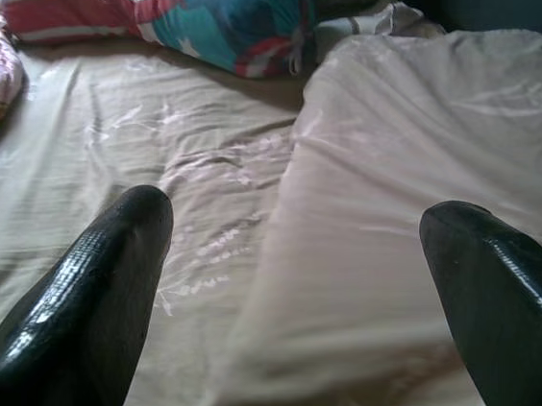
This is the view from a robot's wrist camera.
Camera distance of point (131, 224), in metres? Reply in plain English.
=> The distance between the lens and point (131, 224) is 0.079 m.
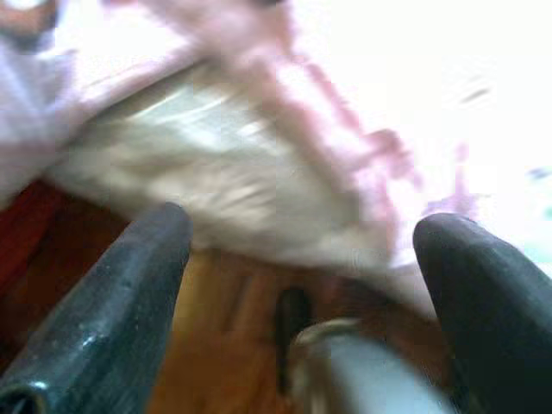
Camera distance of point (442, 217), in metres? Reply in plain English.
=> The distance between the lens and point (442, 217) is 0.094 m.
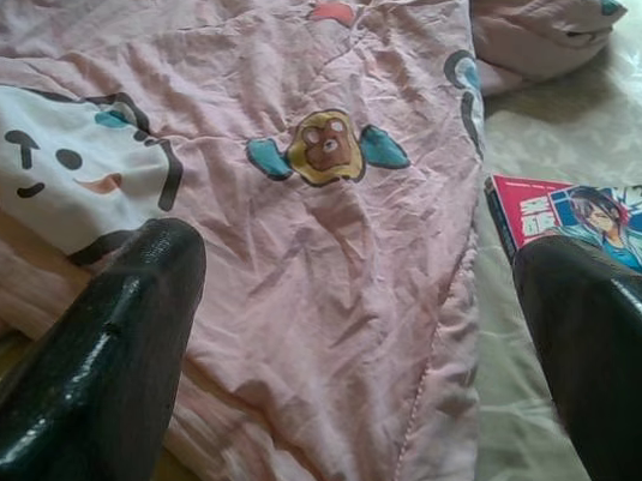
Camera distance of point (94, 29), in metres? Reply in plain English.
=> The distance between the lens and point (94, 29) is 0.474 m.
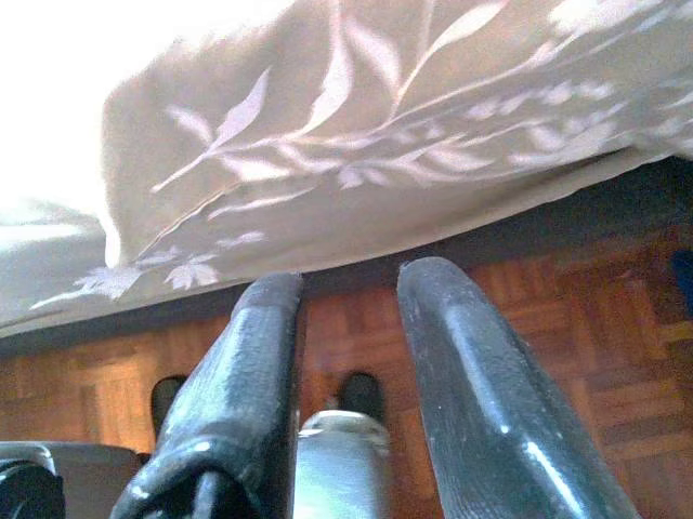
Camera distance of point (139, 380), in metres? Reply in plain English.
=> The distance between the lens and point (139, 380) is 0.683 m.
